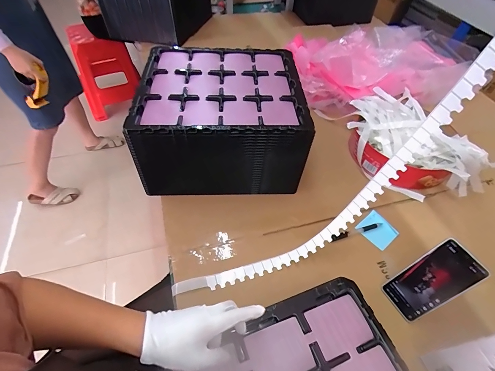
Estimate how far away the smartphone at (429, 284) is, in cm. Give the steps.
Edges: (396, 308), (472, 255)
True span parallel to the image plane: about 16.9 cm
Span in pixels = sqrt((472 - 396)^2 + (308 - 255)^2) = 93 px
Focal length: about 270 px
Depth = focal length * true span / span in pixels = 270 * 16.9 / 93 = 49.1 cm
